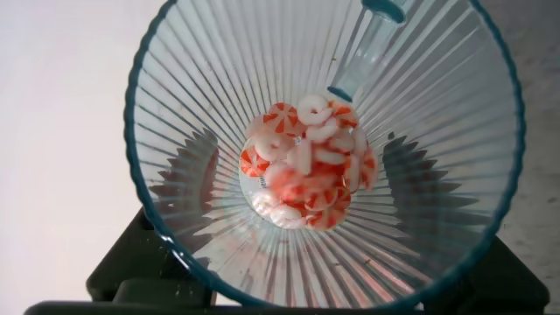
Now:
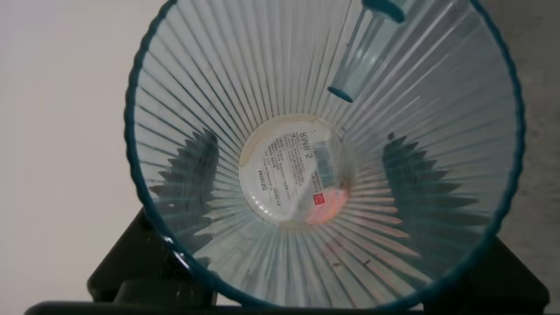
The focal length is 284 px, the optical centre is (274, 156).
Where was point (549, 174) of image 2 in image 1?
out of view
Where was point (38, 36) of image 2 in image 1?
[34, 125]
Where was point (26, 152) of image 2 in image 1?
[24, 237]
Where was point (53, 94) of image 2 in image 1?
[47, 181]
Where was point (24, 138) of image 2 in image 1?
[21, 223]
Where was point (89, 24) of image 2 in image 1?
[79, 113]
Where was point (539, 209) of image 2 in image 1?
out of view
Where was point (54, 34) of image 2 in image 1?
[47, 123]
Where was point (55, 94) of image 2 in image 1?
[49, 181]
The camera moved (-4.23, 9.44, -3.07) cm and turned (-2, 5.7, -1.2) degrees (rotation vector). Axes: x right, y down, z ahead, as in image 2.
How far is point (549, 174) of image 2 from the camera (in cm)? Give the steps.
In image 1: out of view, so can't triangulate
Estimated depth ≈ 23.1 cm
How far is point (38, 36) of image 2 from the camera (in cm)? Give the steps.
In image 1: (34, 125)
Lens distortion: small
Corrected for the turn = (34, 125) rotated by (2, -5.7, 1.2) degrees = (-20, 106)
Disparity in y = 106 - 36 = 70 px
Pixels from centre = 106 - 156 = -50 px
Depth = (focal length × move down - pixels from centre × move ahead) / disparity = (284 × 9.44 - (-50) × (-3.07)) / 70 = (2680.96 - 153.5) / 70 = 2527.46 / 70 = 36.1 cm
